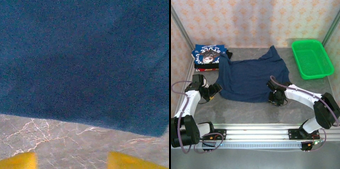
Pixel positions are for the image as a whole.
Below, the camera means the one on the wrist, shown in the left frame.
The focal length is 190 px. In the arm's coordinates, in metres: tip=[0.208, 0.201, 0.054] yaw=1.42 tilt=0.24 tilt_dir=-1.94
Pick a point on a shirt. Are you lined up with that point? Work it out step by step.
Shirt: pixel (60, 39)
Going straight down, the gripper lands at: (85, 118)
Gap right in the picture ≈ -0.017 m
Gap up in the picture ≈ 0.053 m
Picture right, in the arm's axes = (cos(yaw), sin(yaw)) = (cos(1.42), sin(1.42)) = (0.150, 0.989)
Picture up, in the arm's axes = (-sin(yaw), cos(yaw)) = (-0.989, 0.150)
Move = gap right · picture right + gap up · picture up = -0.017 · (0.150, 0.989) + 0.053 · (-0.989, 0.150) = (-0.055, -0.009) m
New position = tip + move = (0.208, 0.201) + (-0.055, -0.009) = (0.153, 0.192) m
Length of the move = √((-0.055)² + (-0.009)²) = 0.056 m
Lined up (within 0.02 m)? 0.056 ≥ 0.02, so no
